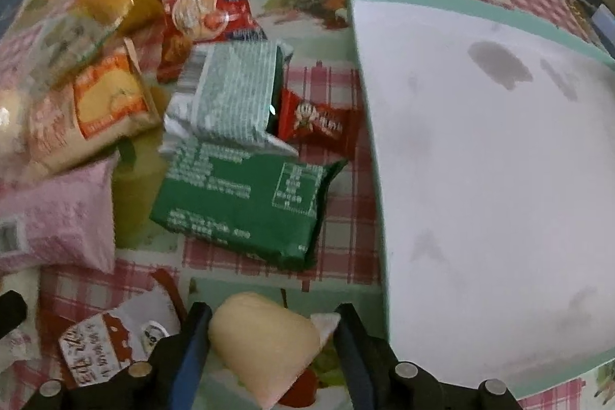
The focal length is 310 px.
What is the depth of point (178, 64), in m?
0.169
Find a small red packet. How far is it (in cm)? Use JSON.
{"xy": [307, 122], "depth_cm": 14.0}
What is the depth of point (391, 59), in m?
0.158
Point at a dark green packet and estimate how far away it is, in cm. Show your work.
Location: (259, 205)
Endpoints: (170, 166), (322, 217)
Span in the image = sqrt((322 - 170)^2 + (217 - 166)^2) = 160 px
Actual span ≈ 7.0 cm
Distance = focal length * actual span / span in the image = 310 * 7.0 / 160 = 13.6 cm
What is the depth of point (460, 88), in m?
0.149
